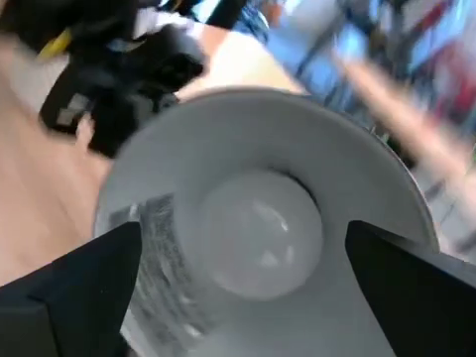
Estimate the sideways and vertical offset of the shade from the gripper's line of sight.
left: 2.8 cm / up: 0.5 cm
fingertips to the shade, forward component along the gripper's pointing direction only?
5.6 cm
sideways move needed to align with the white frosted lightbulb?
right: 1.4 cm
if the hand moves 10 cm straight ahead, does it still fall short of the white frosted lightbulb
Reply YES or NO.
NO
